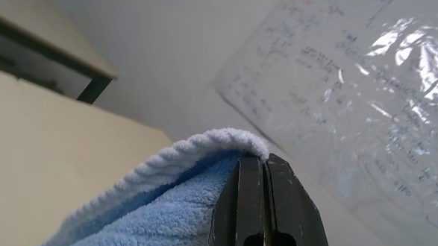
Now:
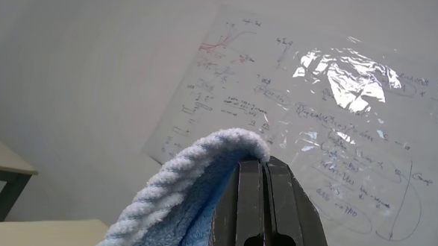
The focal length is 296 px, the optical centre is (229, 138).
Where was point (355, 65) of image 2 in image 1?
out of view
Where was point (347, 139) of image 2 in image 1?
[423, 117]
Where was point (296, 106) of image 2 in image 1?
[377, 71]
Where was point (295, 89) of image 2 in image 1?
[380, 53]
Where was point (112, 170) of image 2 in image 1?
[177, 95]
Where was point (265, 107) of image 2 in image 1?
[342, 65]
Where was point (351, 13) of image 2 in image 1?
out of view
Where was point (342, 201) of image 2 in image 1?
[399, 178]
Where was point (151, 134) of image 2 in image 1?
[221, 69]
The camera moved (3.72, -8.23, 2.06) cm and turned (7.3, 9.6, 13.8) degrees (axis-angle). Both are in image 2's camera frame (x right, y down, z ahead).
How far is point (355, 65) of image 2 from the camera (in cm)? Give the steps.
Match in image 1: out of view, so can't triangulate
Estimated depth: about 117.6 cm
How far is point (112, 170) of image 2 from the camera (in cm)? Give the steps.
Match in image 1: (177, 95)
Lens distortion: small
Without the rotation = (177, 95) rotated by (-7.3, -9.6, -13.8) degrees = (120, 152)
Parallax in y = 152 - 170 = -18 px
Pixels from centre = 152 - 138 = 14 px
Depth = (focal length * move down - pixels from centre * move ahead) / parallax = (296 * (-8.23) - 14 * 2.06) / (-18) = (-2436.08 - 28.84) / (-18) = -2464.92 / (-18) = 136.9 cm
